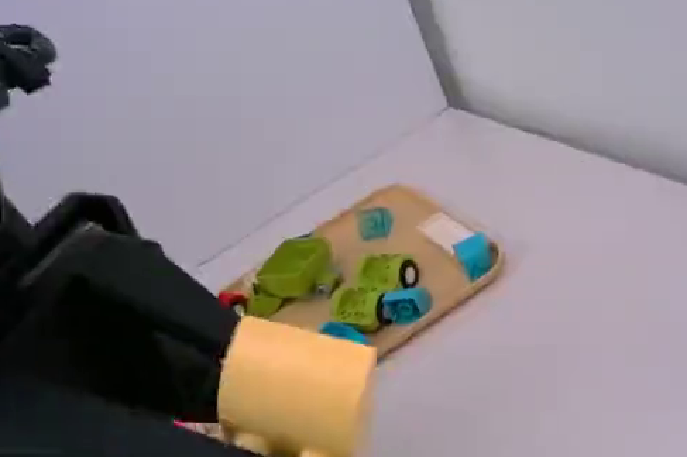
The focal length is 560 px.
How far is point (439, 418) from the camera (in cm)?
41.7
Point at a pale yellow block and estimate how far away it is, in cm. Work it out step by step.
Position in the image: (298, 394)
Opposite edges: (279, 450), (312, 332)
Size in pixels = √((312 - 279)² + (450 - 332)²) = 123 px
Real size ≈ 2.7 cm
Distance from the camera = focal length · real size / size in pixels = 560 · 2.7 / 123 = 12.3 cm
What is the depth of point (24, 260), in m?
0.143
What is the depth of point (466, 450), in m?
0.387
